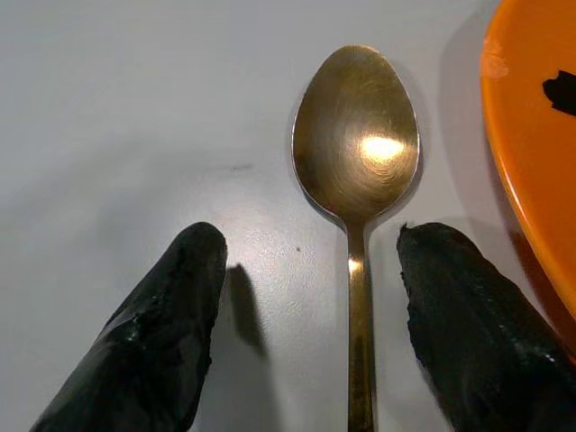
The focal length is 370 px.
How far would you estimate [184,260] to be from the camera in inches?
3.15

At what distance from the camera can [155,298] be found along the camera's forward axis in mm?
68

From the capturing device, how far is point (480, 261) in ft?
0.240

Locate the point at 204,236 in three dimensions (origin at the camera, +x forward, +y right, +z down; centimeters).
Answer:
(9.1, -2.1, 0.5)

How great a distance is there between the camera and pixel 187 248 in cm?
8.5

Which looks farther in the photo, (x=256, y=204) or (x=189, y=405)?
(x=256, y=204)

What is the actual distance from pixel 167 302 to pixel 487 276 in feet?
0.197

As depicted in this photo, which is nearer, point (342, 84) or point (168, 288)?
point (168, 288)

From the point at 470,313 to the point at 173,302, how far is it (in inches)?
2.14

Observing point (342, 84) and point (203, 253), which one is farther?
point (342, 84)

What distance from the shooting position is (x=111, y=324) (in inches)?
2.61

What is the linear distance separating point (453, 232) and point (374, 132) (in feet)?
0.158

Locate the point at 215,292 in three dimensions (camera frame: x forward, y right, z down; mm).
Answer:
(89, -17, 19)

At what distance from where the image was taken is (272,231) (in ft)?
0.388

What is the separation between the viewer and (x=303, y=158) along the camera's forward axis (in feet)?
0.410

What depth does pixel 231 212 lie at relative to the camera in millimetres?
123

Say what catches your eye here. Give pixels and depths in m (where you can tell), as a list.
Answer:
- spoon (358, 170): 0.125 m
- orange plate (531, 160)

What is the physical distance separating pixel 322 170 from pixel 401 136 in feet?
0.099
